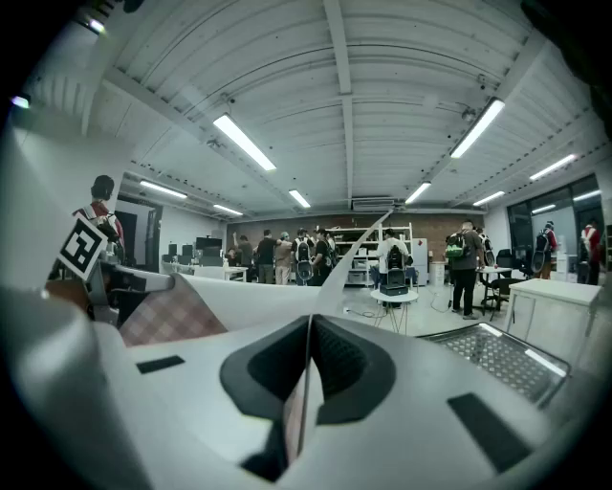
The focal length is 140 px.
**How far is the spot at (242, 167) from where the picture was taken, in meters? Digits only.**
2.579

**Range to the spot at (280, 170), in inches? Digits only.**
116.6

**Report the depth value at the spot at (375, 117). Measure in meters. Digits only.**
1.510

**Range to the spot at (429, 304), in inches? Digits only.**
93.8

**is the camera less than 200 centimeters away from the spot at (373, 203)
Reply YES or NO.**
NO

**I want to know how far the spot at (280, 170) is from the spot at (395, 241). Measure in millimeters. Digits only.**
2775

